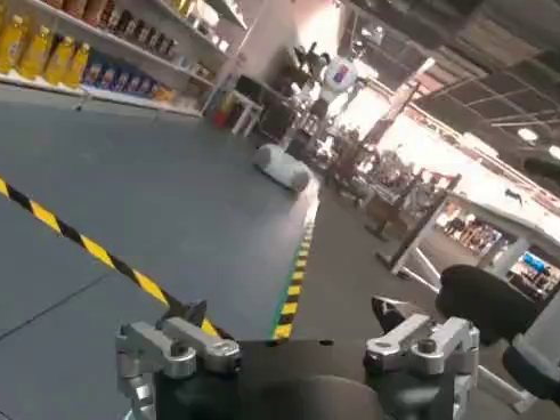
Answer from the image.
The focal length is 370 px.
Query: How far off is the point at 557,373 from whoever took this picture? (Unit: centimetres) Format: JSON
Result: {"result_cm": 53.5}
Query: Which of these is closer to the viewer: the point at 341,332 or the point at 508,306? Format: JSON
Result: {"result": "point at 508,306"}
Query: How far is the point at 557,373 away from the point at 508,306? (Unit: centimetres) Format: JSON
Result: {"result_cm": 13.3}
